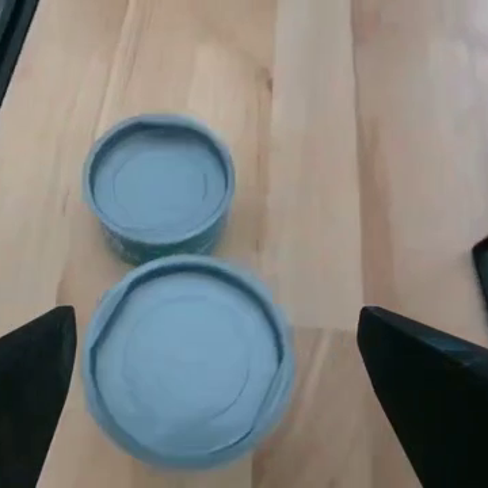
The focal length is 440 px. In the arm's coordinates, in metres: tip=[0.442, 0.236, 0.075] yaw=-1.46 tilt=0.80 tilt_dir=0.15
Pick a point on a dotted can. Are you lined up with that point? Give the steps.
Dotted can: pixel (186, 359)
Where the gripper would land, going straight down: (218, 350)
Error right in the picture ~ -0.009 m
Error up in the picture ~ -0.003 m
Picture right, in the arm's axes = (cos(yaw), sin(yaw)) = (cos(-1.46), sin(-1.46)) = (0.111, -0.994)
Picture up, in the arm's axes = (-sin(yaw), cos(yaw)) = (0.994, 0.111)
Move = error right * picture right + error up * picture up = -0.009 * (0.111, -0.994) + (-0.003) * (0.994, 0.111) = (-0.004, 0.009) m
Goal = tip + move = (0.442, 0.236) + (-0.004, 0.009) = (0.438, 0.245) m
Length of the move = sqrt((-0.004)**2 + 0.009**2) = 0.010 m
Lined up (within 0.02 m)? 0.010 < 0.02, so yes
